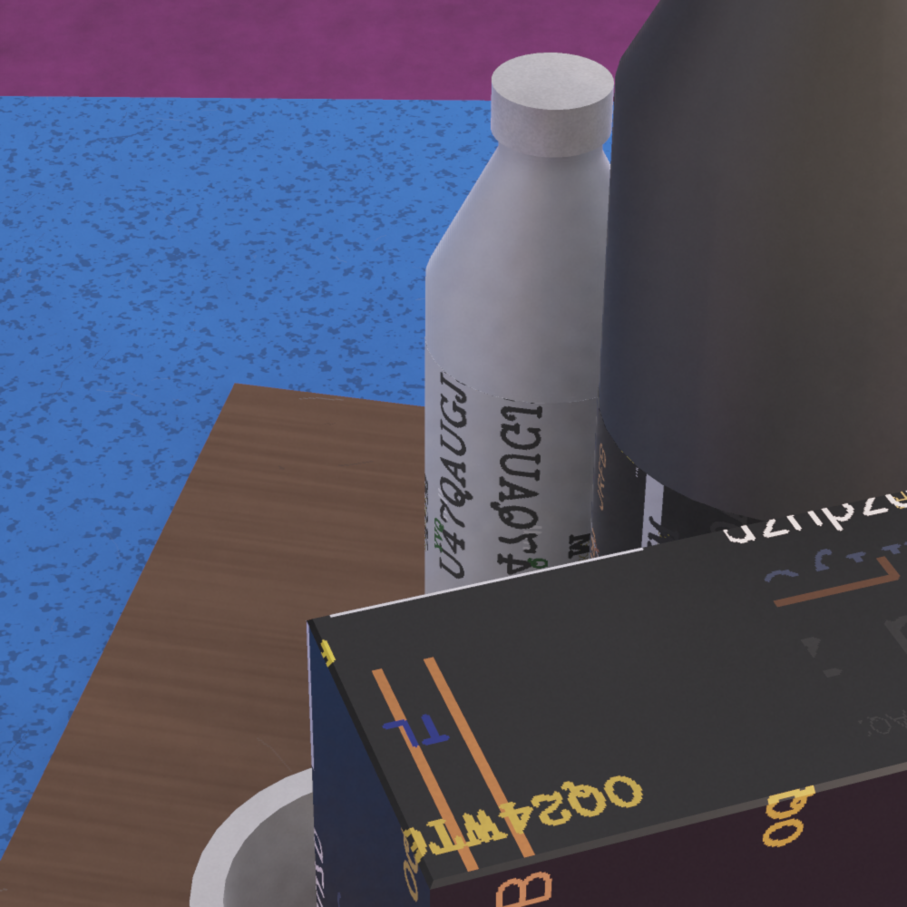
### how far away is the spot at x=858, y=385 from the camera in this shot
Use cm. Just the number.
47.2

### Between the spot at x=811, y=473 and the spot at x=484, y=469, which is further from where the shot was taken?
spot at x=484, y=469

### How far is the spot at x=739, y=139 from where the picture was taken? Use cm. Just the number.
45.1

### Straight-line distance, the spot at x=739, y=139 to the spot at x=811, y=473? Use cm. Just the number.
7.4

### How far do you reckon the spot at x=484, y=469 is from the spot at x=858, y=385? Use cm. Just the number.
16.7

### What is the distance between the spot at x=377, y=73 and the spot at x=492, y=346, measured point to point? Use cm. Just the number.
212.7

